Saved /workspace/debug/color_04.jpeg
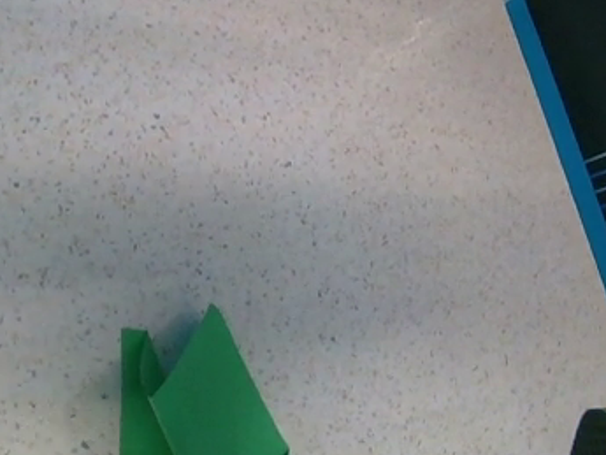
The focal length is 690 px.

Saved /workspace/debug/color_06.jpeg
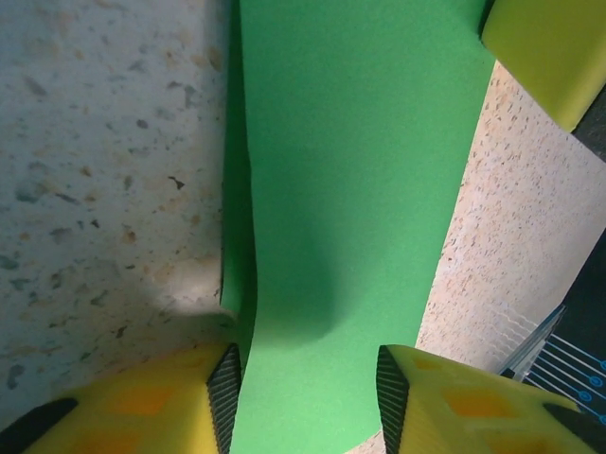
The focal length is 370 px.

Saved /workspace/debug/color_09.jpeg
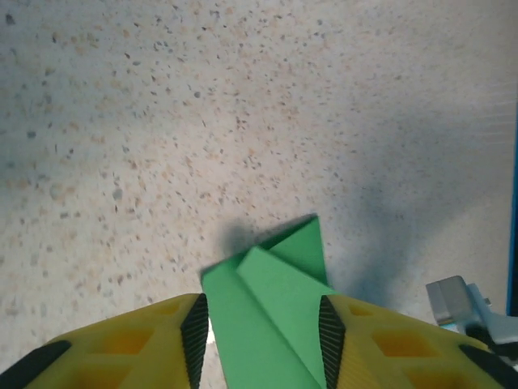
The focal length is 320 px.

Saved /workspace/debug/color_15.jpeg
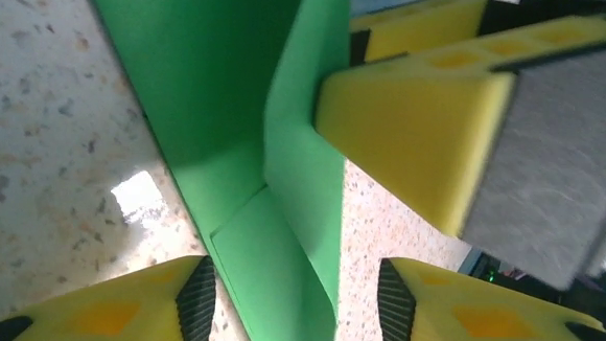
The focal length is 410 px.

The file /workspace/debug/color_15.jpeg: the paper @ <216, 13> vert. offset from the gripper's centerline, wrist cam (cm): up 5.2
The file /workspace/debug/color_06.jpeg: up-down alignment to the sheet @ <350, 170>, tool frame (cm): up 4.2
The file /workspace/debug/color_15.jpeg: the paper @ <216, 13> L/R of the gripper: left
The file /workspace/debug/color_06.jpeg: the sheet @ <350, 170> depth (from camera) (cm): 9.5
